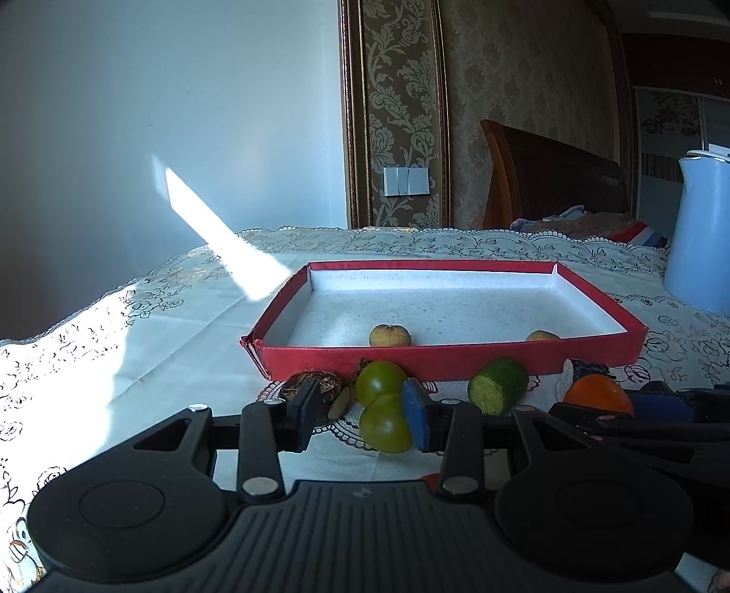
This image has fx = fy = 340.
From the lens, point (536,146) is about 129.5 cm away.
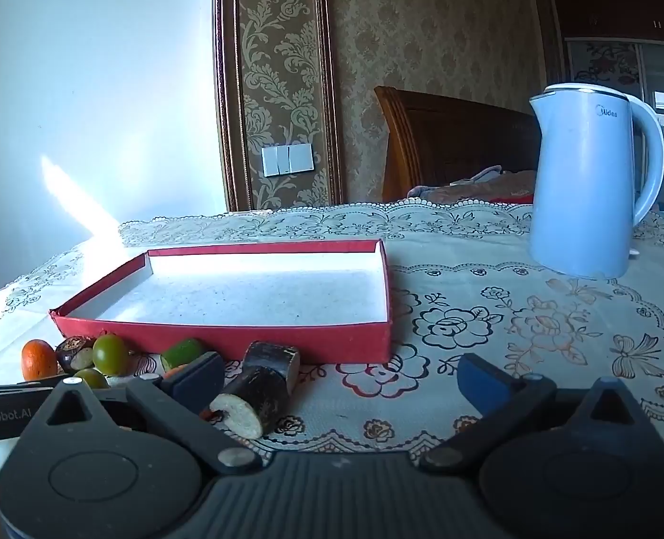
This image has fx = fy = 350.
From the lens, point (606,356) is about 20.8 cm away.
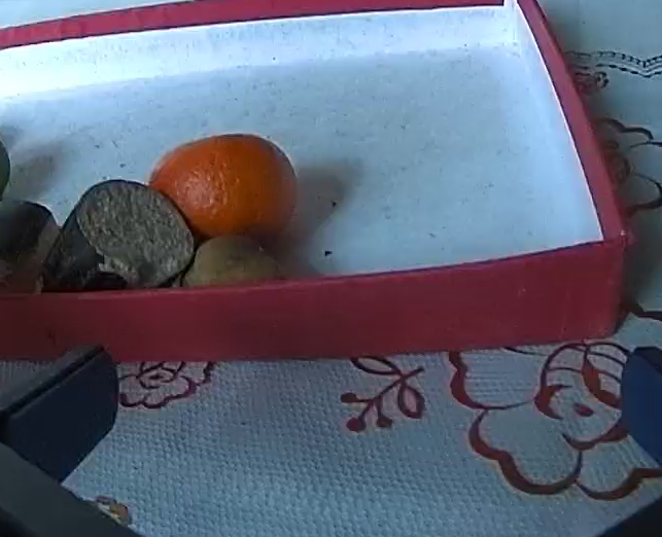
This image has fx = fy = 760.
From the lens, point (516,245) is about 22.4 cm away.
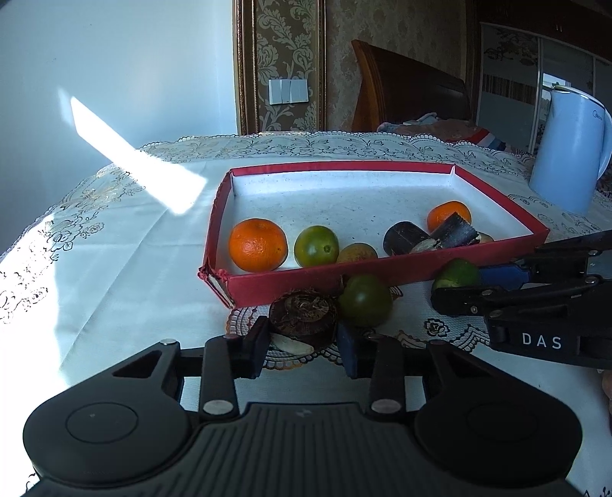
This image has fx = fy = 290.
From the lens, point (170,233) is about 26.4 cm away.
